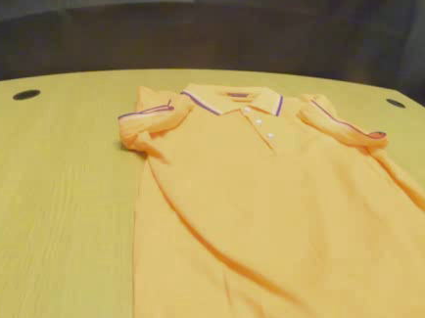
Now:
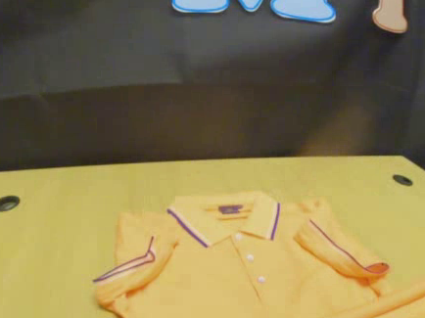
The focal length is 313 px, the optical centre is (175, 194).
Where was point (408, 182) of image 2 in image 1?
[402, 106]
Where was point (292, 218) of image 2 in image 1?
[294, 104]
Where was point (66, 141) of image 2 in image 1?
[84, 52]
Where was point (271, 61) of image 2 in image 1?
out of view
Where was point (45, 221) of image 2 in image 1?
[66, 104]
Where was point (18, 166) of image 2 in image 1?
[35, 74]
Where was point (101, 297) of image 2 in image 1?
[125, 132]
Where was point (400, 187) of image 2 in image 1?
[394, 108]
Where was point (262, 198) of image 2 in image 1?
[267, 91]
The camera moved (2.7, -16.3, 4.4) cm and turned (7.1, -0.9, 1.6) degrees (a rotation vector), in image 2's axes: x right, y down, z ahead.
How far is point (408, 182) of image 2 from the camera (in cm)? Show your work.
In image 1: (402, 106)
Lens distortion: too large to triangulate
Depth by eye ≈ 61.0 cm
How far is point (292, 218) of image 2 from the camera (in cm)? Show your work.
In image 1: (294, 104)
Lens distortion: too large to triangulate
Depth by eye ≈ 47.7 cm
